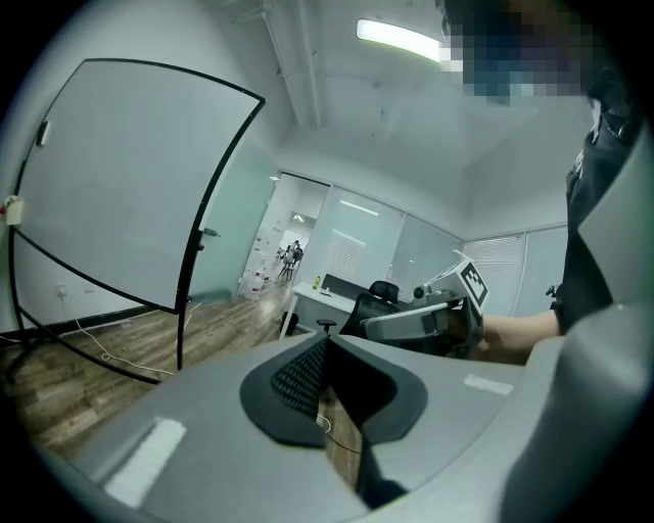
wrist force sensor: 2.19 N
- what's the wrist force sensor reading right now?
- 2.19 N
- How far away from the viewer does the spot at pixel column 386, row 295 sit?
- Approximately 5.0 feet.
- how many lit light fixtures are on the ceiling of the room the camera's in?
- there's one lit fixture visible on the ceiling.
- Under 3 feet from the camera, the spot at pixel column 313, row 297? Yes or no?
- No.
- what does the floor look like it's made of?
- it looks like it's made of wood or wood-style planks.
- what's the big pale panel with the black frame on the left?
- it looks like a whiteboard on a stand.
